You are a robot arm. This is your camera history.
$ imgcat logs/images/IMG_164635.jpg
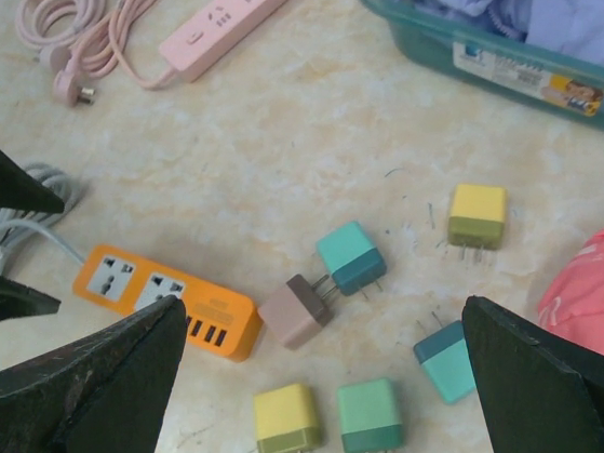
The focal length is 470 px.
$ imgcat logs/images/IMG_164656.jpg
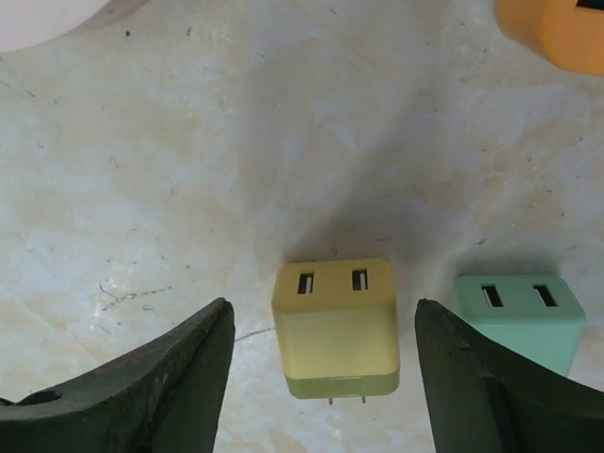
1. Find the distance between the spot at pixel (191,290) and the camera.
179 mm.
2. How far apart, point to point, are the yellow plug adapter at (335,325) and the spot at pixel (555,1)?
104 mm.
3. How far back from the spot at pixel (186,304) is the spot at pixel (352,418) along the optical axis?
33 mm.
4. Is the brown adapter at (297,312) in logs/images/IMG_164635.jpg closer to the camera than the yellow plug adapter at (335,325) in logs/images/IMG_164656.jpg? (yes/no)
No.
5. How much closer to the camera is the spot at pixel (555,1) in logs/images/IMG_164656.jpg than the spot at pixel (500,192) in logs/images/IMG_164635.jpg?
259 mm.
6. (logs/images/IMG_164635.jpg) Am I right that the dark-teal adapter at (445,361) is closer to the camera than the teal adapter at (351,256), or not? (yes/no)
Yes.
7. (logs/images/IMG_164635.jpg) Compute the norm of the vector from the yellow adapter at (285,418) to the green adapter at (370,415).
59 mm.
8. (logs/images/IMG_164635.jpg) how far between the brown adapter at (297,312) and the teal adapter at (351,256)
59 mm.
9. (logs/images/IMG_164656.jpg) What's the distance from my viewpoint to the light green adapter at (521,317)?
144 mm.
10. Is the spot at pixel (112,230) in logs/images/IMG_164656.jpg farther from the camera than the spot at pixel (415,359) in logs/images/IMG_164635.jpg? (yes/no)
No.
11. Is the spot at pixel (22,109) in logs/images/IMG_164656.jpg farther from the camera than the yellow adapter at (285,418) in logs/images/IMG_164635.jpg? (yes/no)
No.
